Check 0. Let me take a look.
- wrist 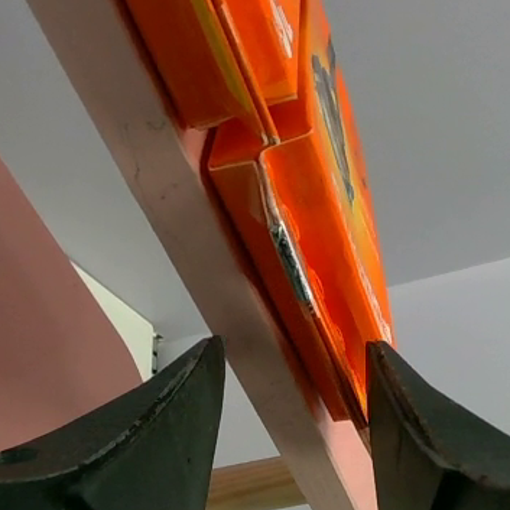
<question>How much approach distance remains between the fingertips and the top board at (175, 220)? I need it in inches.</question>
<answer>0.5</answer>
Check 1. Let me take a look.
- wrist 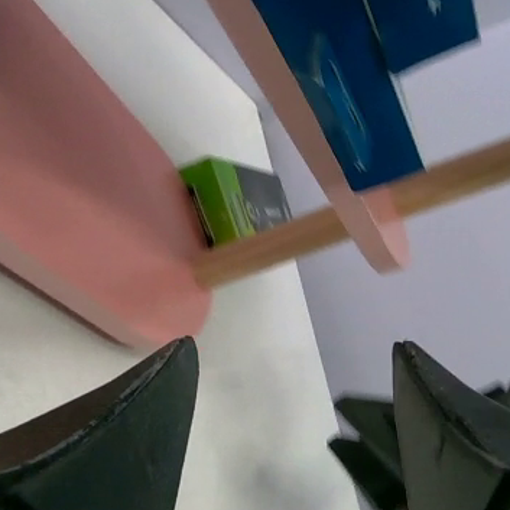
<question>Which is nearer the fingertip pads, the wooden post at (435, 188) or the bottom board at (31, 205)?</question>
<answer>bottom board</answer>
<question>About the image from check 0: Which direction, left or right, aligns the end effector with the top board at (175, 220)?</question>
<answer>left</answer>
